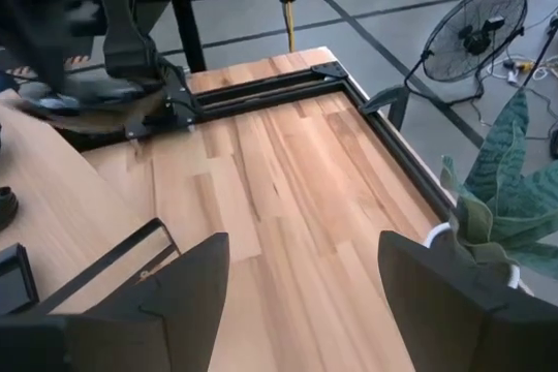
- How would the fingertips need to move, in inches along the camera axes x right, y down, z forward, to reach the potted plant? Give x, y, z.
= (8.1, -0.1, 7.4)
